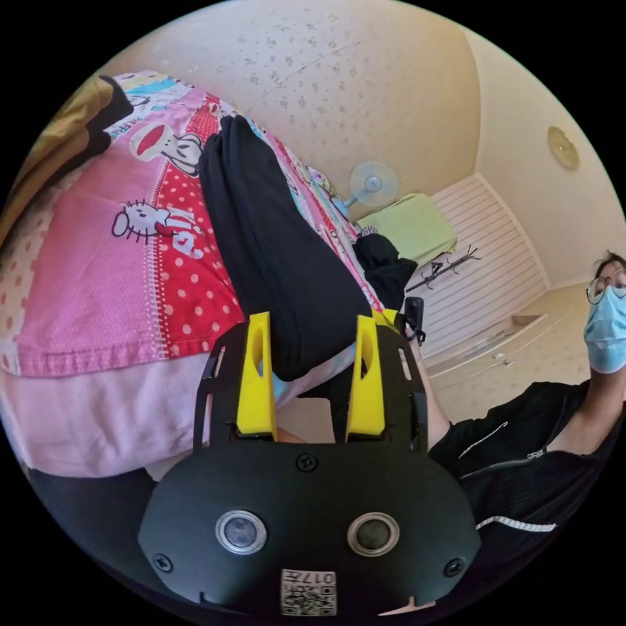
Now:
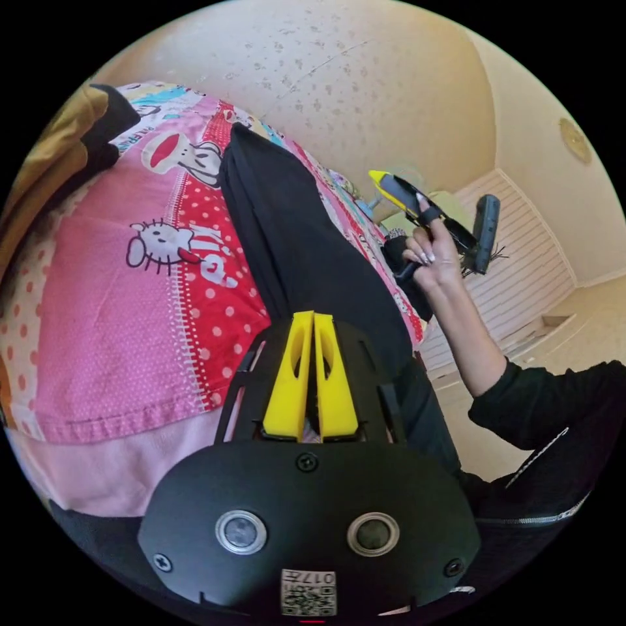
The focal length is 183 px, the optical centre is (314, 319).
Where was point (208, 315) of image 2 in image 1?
[175, 279]
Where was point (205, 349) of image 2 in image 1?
[169, 306]
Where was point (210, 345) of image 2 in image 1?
[174, 303]
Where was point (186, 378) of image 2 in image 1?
[152, 326]
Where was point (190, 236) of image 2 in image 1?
[167, 215]
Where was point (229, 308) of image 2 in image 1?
[194, 275]
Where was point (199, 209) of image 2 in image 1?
[176, 194]
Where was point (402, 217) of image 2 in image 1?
[377, 216]
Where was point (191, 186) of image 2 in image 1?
[171, 174]
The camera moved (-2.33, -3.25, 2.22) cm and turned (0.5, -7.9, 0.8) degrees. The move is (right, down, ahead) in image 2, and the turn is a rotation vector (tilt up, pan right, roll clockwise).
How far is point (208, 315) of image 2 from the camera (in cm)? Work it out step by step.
Match in image 1: (175, 279)
Lens distortion: too large to triangulate
Estimated depth ≈ 13.9 cm
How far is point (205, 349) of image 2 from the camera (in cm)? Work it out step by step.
Match in image 1: (169, 306)
Lens distortion: too large to triangulate
Estimated depth ≈ 12.7 cm
